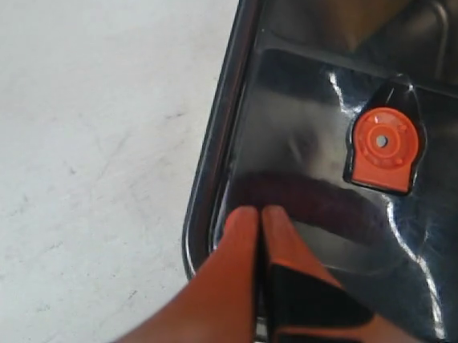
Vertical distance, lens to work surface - 24 cm
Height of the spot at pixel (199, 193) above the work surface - 7 cm
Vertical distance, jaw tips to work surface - 12 cm
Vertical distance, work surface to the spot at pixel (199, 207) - 7 cm
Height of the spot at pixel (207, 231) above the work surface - 6 cm
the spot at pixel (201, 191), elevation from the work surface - 7 cm
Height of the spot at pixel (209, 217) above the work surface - 6 cm
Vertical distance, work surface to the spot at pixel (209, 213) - 6 cm
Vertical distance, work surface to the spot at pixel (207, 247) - 7 cm
